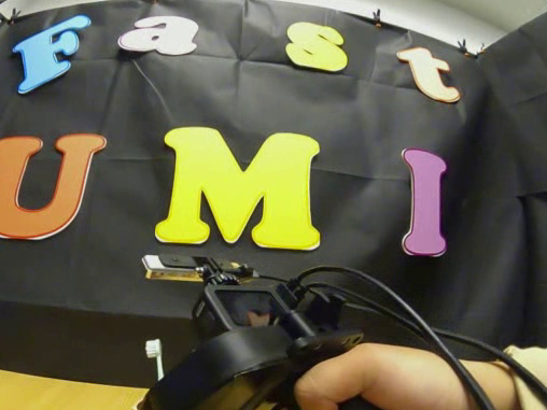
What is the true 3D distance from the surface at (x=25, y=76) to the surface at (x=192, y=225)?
Approx. 64.9 cm.

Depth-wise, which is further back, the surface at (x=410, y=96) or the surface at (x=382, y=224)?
The surface at (x=410, y=96).

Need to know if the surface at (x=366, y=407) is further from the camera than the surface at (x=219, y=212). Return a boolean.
False

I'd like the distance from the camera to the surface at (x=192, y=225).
Approx. 66.7 cm.

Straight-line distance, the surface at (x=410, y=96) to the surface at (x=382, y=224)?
Approx. 49.2 cm.

